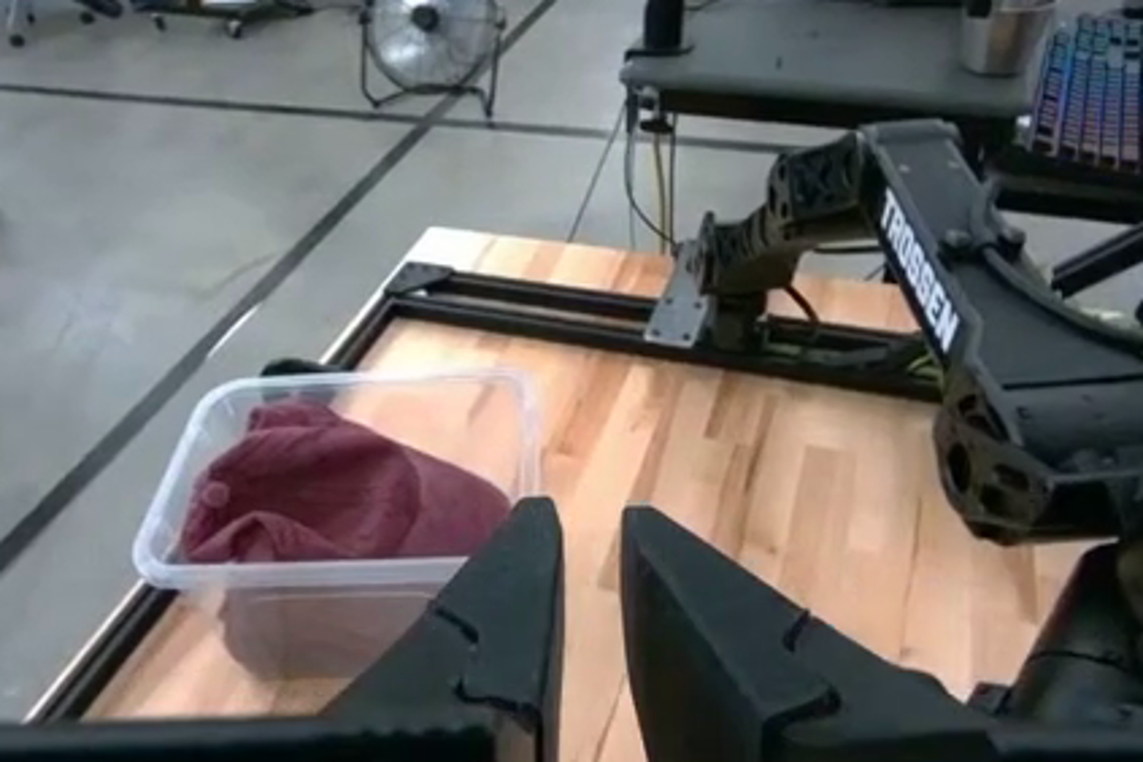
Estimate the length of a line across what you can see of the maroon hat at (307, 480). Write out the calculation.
Physical span ≈ 19.5 cm
Edge pixels: (198, 480), (482, 480)
Apparent span = 482 − 198 = 284 px
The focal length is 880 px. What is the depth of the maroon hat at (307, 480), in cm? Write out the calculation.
Depth = focal length × physical span / apparent span = 880 × 19.5 / 284 = 60.4 cm
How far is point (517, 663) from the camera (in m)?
0.07
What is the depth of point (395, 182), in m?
3.02
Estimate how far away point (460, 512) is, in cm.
61.0
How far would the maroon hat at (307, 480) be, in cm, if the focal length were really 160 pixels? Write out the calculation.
Depth = focal length × physical span / apparent span = 160 × 19.5 / 284 = 11.0 cm
